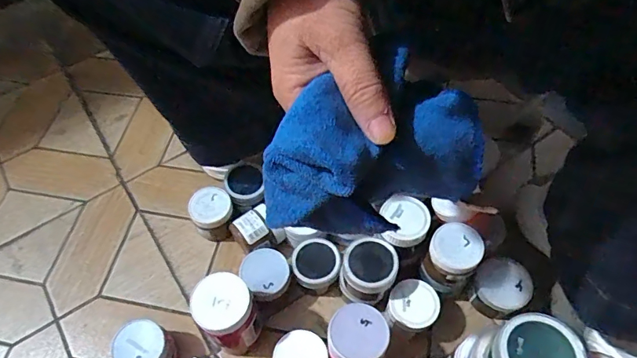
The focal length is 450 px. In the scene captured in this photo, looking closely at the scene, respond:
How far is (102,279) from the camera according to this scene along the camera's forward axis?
0.575 meters

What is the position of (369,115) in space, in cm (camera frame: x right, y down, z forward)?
(2.6, -3.2, 23.5)

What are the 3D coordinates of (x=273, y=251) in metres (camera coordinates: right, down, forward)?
(-0.054, 0.088, 0.535)

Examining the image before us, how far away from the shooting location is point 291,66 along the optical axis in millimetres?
243

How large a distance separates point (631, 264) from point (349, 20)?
1.044 feet

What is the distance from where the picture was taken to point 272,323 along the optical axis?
545 mm

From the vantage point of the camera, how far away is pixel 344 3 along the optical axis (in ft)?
0.756

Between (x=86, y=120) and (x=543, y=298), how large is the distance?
2.355 feet

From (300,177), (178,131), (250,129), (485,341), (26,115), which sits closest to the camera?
(300,177)

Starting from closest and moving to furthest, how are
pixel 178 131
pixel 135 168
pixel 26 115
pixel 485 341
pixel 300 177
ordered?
1. pixel 300 177
2. pixel 485 341
3. pixel 178 131
4. pixel 135 168
5. pixel 26 115

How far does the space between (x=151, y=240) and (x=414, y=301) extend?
356 millimetres

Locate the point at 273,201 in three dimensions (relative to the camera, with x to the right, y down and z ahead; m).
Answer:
(-0.023, 0.012, 0.230)

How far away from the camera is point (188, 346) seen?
0.526 m

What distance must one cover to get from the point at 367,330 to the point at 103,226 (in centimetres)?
40.4

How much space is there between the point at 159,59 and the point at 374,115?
292 mm

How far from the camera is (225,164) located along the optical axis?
0.571 m

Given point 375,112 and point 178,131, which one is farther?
point 178,131

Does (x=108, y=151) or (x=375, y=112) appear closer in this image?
(x=375, y=112)

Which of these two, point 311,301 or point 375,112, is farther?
point 311,301

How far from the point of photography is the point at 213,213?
1.869ft

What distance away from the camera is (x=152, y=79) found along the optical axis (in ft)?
1.474

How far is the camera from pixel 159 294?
0.564 m

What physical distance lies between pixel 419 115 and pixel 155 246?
0.459 m
